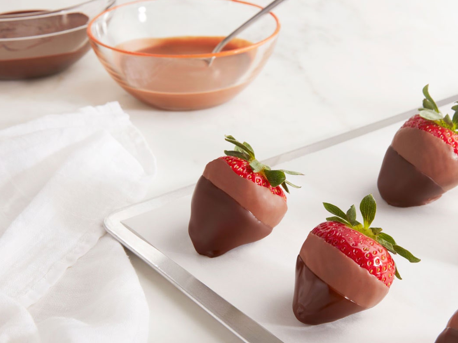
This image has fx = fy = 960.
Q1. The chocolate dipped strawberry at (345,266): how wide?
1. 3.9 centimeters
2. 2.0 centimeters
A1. 1. 3.9 centimeters

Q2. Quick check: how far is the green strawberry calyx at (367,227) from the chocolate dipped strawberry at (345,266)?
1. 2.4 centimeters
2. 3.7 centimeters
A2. 1. 2.4 centimeters

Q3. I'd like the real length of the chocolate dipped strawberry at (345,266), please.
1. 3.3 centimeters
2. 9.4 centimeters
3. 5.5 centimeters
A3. 3. 5.5 centimeters

